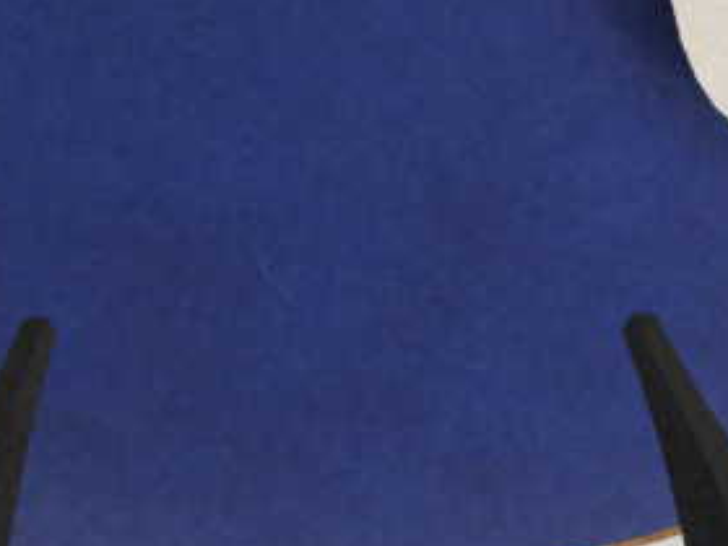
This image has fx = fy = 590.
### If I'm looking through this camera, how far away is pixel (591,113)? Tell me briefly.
In camera coordinates, pixel (591,113) has a depth of 0.155 meters.

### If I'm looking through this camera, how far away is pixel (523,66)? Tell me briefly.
In camera coordinates, pixel (523,66) has a depth of 0.143 meters.

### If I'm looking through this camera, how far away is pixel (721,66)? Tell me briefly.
In camera coordinates, pixel (721,66) has a depth of 0.129 meters.

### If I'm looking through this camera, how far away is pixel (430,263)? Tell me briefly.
In camera coordinates, pixel (430,263) has a depth of 0.194 meters.

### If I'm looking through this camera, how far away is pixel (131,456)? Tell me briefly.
In camera coordinates, pixel (131,456) has a depth of 0.296 meters.

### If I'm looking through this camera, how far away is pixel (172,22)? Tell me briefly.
In camera coordinates, pixel (172,22) has a depth of 0.127 meters.

